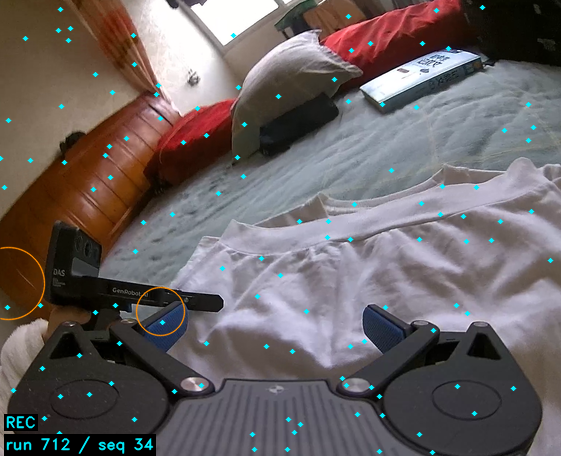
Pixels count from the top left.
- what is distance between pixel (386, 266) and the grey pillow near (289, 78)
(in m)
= 0.637
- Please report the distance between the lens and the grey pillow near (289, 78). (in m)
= 0.665
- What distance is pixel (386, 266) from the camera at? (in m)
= 0.203
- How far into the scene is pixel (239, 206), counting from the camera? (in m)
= 0.527
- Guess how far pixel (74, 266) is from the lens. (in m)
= 0.218
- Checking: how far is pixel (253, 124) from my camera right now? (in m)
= 0.739
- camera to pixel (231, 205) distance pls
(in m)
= 0.559
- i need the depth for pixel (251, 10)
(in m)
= 1.941
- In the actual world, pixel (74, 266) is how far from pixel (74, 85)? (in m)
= 1.740
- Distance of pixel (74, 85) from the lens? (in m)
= 1.185
